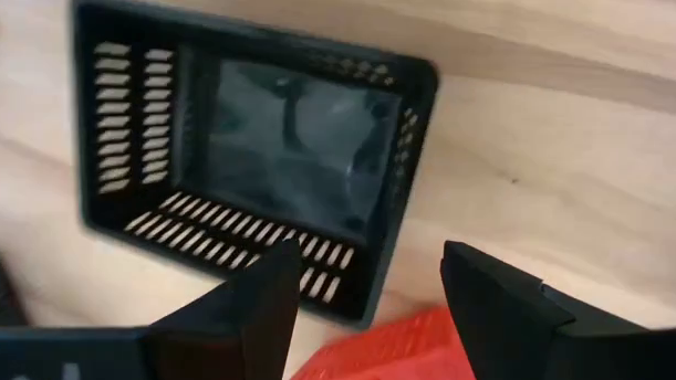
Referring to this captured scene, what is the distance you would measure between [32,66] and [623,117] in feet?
1.129

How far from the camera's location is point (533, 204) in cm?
17.6

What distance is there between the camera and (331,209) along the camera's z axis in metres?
0.204

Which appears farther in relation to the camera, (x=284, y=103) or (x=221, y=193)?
(x=221, y=193)

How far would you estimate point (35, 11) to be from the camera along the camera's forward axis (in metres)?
0.227

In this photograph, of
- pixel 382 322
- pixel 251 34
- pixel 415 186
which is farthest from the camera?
pixel 382 322

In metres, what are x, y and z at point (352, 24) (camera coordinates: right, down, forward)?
(0.007, -0.082, 0.177)

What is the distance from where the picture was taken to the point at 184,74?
20.6 cm

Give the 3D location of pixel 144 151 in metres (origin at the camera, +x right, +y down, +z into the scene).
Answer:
(-0.110, -0.022, 0.205)

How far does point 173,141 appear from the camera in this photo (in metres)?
0.218

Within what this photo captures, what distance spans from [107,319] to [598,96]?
0.358m

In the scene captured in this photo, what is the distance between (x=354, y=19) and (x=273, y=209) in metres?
0.113

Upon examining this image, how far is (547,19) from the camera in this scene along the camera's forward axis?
155 millimetres

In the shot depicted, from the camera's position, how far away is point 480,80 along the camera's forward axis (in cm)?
16.8

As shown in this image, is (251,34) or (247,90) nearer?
(251,34)

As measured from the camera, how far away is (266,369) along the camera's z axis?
7.2 centimetres

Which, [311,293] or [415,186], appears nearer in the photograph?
[311,293]

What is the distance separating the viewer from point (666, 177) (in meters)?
0.157

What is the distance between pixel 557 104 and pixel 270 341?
0.161 meters

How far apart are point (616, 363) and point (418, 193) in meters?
0.144

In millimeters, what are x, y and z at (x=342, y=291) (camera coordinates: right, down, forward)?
(2, 47, 168)

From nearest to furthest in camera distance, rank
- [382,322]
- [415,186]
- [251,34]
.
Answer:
1. [251,34]
2. [415,186]
3. [382,322]

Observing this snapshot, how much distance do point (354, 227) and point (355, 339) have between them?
0.218ft
